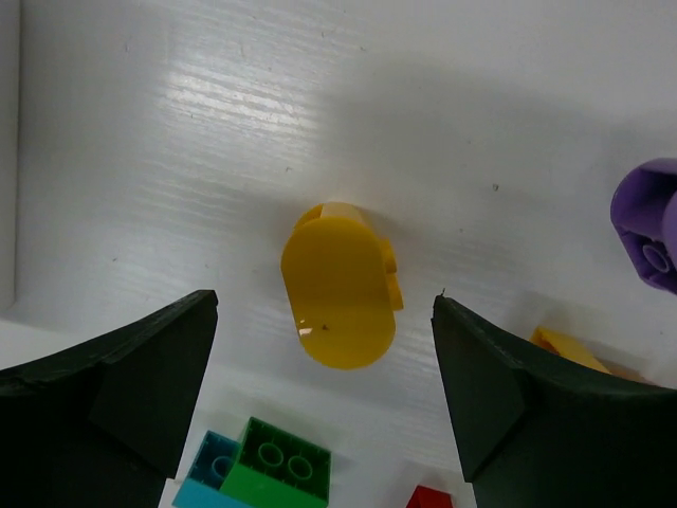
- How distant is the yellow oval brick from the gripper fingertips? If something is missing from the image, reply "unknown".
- The yellow oval brick sits 0.5 inches from the gripper's fingertips.
